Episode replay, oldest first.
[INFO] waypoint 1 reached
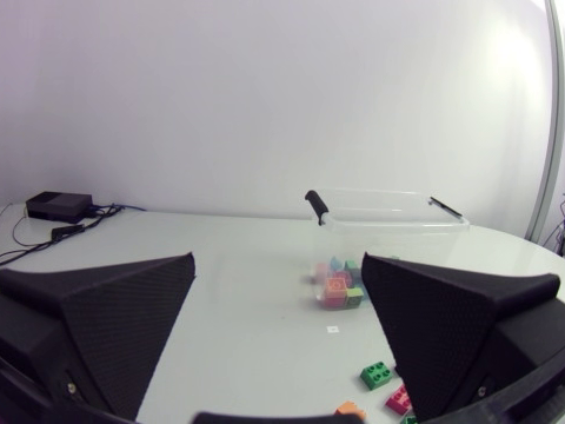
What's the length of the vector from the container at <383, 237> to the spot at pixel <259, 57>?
About 57.5 cm

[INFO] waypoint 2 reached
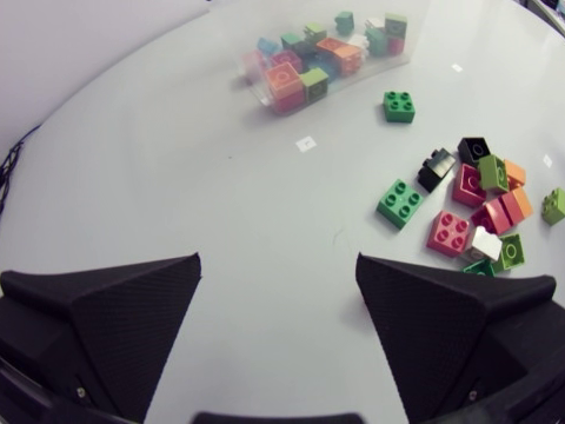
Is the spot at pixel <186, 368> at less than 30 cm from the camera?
Yes

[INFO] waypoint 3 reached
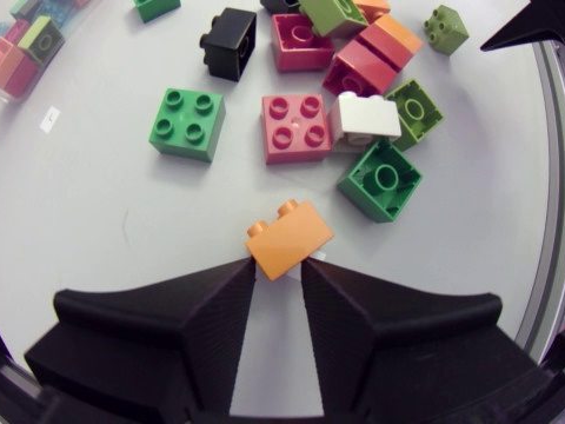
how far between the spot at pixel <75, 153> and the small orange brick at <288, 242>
About 14.2 cm

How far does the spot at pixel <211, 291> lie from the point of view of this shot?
About 6.3 cm

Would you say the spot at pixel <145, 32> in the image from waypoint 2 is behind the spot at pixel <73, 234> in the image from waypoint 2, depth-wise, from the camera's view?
Yes

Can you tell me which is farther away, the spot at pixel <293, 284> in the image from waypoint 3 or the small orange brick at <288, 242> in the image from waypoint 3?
The spot at pixel <293, 284> in the image from waypoint 3

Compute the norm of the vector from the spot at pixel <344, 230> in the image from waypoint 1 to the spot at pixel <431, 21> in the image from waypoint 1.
About 81.0 cm

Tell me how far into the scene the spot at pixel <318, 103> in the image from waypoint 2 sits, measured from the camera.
About 30.0 cm

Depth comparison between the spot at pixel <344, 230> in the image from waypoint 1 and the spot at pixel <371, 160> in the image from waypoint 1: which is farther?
The spot at pixel <371, 160> in the image from waypoint 1

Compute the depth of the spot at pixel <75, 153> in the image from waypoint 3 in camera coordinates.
About 12.8 cm

